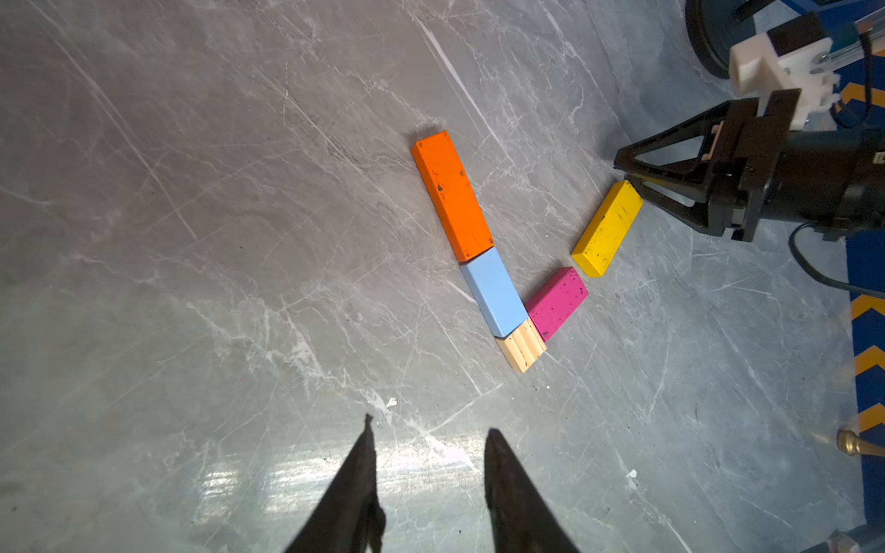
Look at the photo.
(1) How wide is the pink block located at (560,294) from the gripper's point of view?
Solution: 3.3 centimeters
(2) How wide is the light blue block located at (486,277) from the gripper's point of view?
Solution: 3.2 centimeters
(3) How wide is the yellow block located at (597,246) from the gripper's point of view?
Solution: 3.5 centimeters
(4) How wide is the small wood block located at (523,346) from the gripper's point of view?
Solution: 3.3 centimeters
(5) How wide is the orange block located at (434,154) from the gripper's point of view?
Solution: 3.2 centimeters
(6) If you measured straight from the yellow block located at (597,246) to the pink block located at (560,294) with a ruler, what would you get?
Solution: 5.8 centimeters
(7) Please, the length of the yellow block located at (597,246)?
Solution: 9.4 centimeters
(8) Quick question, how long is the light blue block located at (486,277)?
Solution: 6.0 centimeters
